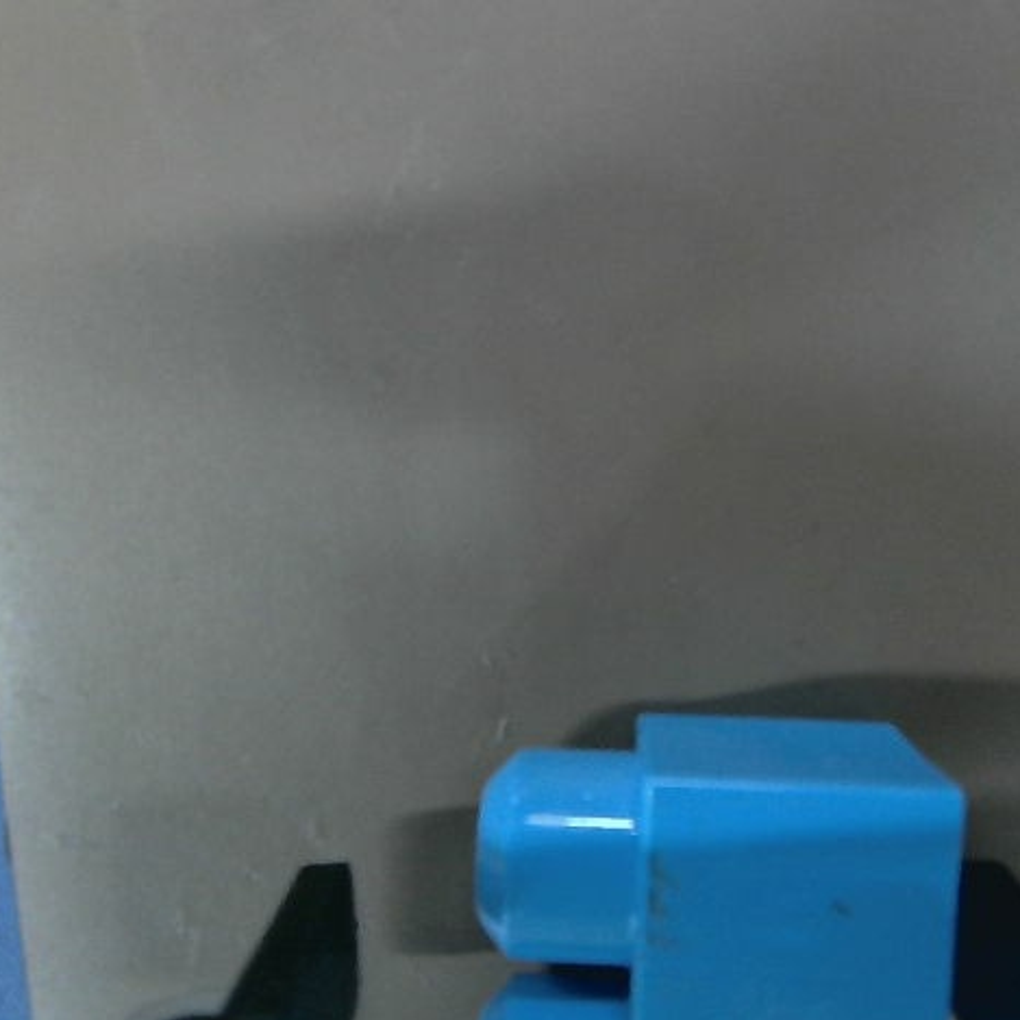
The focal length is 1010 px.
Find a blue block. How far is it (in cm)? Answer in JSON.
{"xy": [757, 864], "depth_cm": 11.9}
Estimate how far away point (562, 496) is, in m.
0.147
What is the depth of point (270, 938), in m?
0.125
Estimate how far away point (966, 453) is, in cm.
14.6
